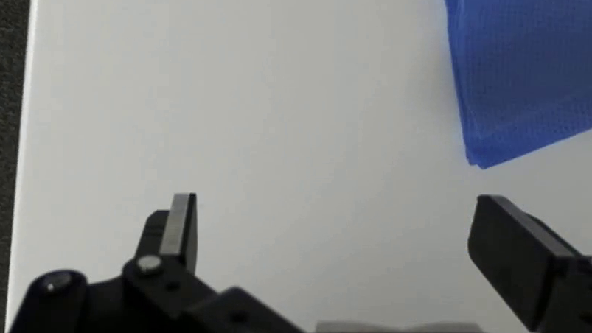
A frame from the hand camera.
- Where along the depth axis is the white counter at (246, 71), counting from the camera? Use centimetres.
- About 29 centimeters from the camera.
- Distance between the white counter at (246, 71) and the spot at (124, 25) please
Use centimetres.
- It's about 7 centimeters.
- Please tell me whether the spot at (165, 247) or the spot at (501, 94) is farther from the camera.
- The spot at (501, 94) is further.
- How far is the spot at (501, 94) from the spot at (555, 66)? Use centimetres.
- approx 3 centimeters
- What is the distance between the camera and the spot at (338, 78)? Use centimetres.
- Maybe 30 centimeters.
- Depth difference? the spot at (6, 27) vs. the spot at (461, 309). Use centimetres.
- 71 centimeters behind.
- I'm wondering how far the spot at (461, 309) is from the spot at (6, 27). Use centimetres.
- The distance is about 111 centimeters.
